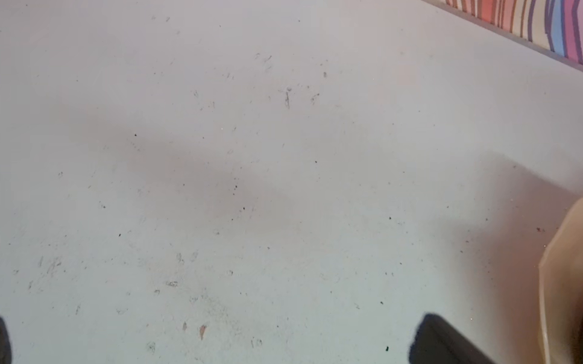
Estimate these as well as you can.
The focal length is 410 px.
Q1. What's the z-distance of the surface at (61, 267) from the camera? Round it.
A1. 10in

Q2. Camera distance of the surface at (0, 23)? Round it.
A2. 12in

Q3. How far does the surface at (363, 115) lie from the point of view of this shot? Round it.
A3. 16in

Q4. What's the camera depth reading for the surface at (24, 66)? Round it.
A4. 12in

Q5. Need the closer of the surface at (11, 320) and the surface at (181, 60) to the camera.
A5. the surface at (11, 320)

